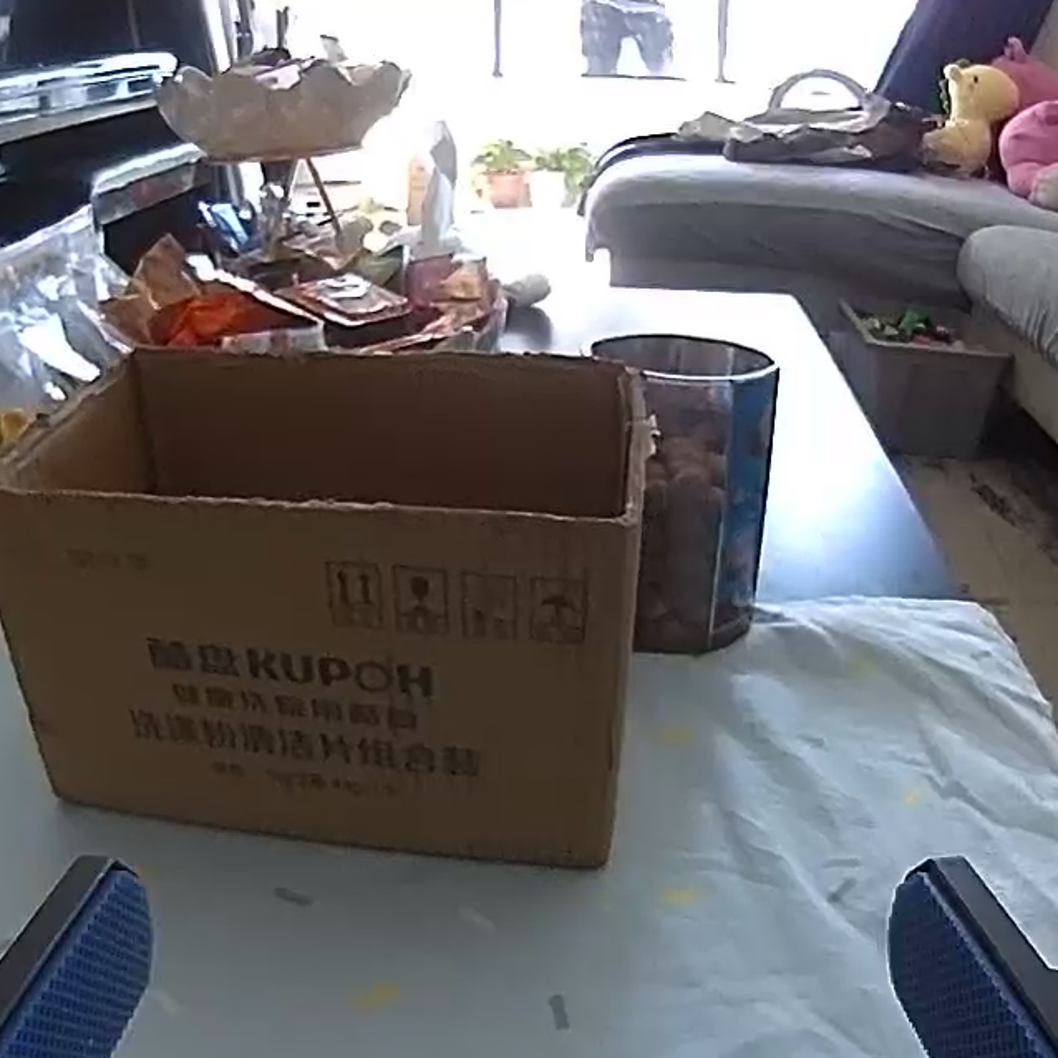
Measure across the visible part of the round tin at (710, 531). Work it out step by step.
True size ≈ 16.0 cm
Edge pixels: (680, 336), (728, 644)
Apparent size = √((728 − 680)² + (644 − 336)²) = 312 px
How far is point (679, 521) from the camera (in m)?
0.47
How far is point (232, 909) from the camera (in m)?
0.35
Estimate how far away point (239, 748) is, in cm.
36.1
